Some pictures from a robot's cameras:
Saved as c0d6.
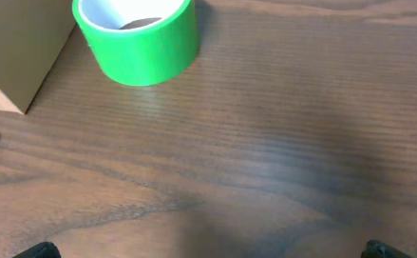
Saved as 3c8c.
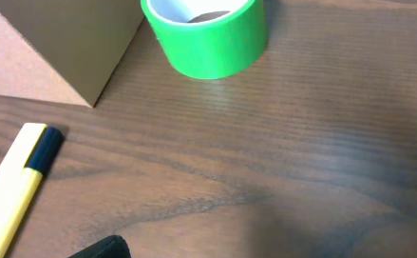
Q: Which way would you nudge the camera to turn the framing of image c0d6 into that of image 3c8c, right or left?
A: left
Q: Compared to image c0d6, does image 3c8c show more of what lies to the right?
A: no
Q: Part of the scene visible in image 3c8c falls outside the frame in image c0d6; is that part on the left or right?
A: left
